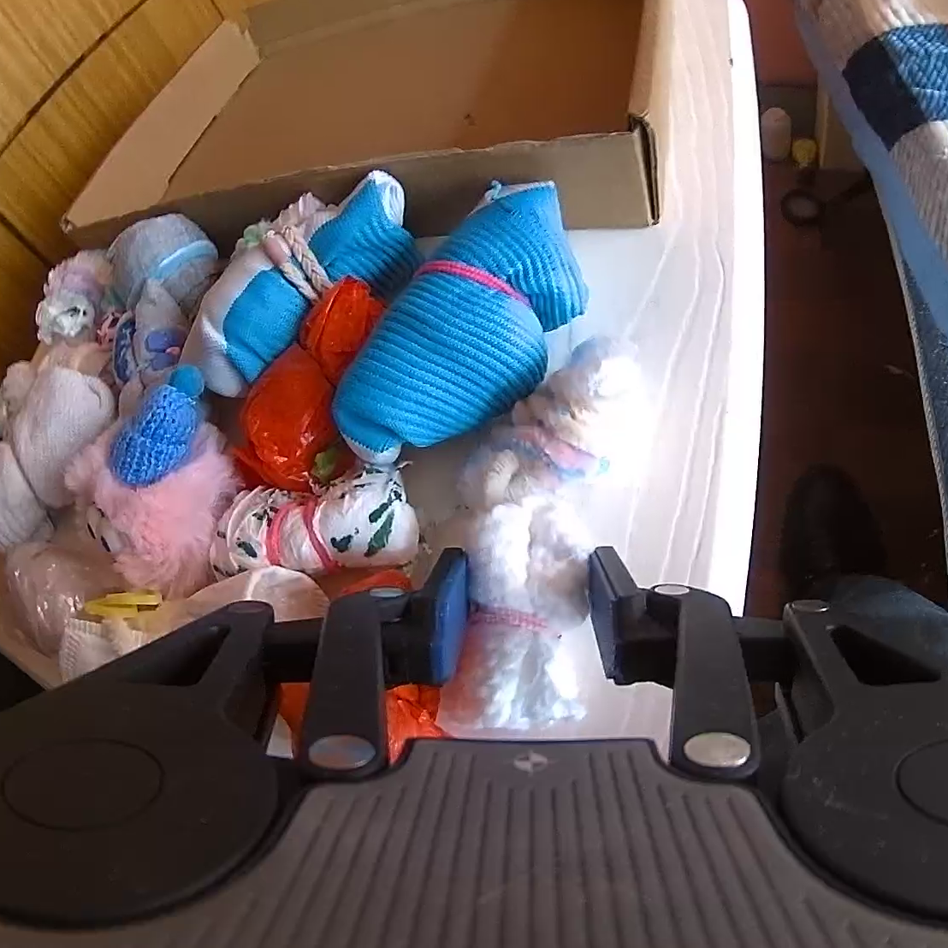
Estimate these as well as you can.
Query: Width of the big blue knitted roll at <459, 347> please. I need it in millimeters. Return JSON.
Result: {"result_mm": 47}
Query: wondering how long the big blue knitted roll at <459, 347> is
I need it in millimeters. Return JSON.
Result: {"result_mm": 90}
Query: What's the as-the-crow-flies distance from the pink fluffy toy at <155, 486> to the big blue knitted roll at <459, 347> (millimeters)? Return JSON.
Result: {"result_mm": 104}
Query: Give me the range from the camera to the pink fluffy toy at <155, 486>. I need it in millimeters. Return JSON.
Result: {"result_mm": 172}
